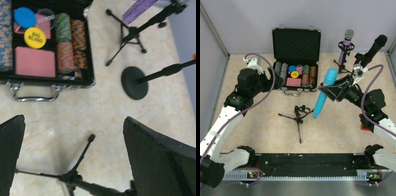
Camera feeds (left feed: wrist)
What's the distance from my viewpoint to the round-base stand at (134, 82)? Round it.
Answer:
22 in from the camera.
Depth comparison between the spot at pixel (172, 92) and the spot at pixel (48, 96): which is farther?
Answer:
The spot at pixel (172, 92) is further.
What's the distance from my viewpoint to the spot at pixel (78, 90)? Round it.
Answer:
Its depth is about 18 in.
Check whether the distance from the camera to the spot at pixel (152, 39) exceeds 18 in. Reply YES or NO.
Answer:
YES
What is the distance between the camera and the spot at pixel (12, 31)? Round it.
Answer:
It's about 14 in away.
